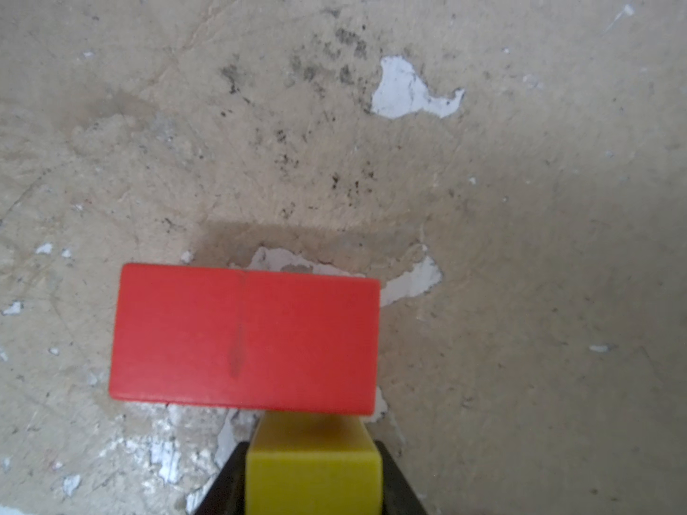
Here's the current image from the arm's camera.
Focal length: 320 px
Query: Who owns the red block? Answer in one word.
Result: Unknown
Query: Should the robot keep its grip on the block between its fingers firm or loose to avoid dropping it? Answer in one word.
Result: Firm
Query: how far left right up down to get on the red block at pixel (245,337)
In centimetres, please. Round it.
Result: 1 cm to the left, then 4 cm up.
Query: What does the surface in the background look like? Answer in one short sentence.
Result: It is beige with dark specks and irregular whitish patches.
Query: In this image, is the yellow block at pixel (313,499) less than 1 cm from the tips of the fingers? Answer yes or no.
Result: No.
